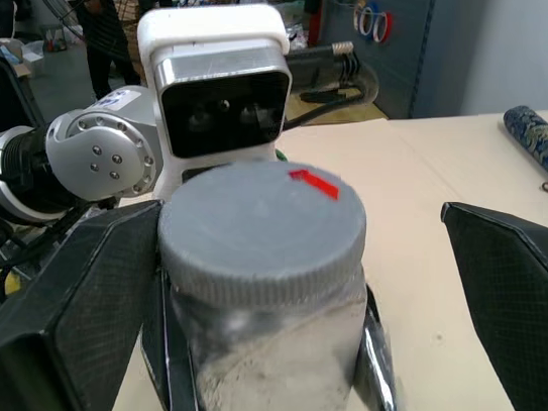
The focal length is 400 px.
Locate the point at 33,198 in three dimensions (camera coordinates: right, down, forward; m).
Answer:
(-0.155, -0.005, 0.257)

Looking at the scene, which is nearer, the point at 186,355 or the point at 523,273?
the point at 523,273

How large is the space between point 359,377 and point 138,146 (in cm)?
17.9

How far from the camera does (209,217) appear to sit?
0.089 metres

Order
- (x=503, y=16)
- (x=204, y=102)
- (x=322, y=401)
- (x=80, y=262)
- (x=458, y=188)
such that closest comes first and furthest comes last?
(x=80, y=262), (x=322, y=401), (x=204, y=102), (x=458, y=188), (x=503, y=16)

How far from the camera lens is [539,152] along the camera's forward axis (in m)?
0.513

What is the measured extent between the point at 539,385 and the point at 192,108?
0.111 m

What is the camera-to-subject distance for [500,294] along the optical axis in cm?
7.5

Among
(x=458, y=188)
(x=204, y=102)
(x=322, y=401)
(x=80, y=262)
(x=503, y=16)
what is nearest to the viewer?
(x=80, y=262)

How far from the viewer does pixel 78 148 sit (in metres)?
0.229

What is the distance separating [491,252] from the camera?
0.259 feet

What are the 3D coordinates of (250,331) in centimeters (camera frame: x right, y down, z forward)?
(-0.5, 2.5, 7.8)

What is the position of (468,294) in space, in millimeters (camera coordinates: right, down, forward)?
(43, 20, 87)

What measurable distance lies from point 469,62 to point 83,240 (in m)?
1.070

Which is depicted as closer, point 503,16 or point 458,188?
point 458,188

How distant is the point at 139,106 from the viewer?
23.5cm

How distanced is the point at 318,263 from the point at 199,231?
1.04 inches

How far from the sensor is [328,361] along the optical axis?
0.285 feet

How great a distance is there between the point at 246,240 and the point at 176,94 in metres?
0.062

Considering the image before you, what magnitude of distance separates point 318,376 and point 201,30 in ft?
0.332

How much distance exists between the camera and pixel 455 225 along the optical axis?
0.093 m

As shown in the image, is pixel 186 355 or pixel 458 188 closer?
pixel 186 355

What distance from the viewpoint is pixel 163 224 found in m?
0.087
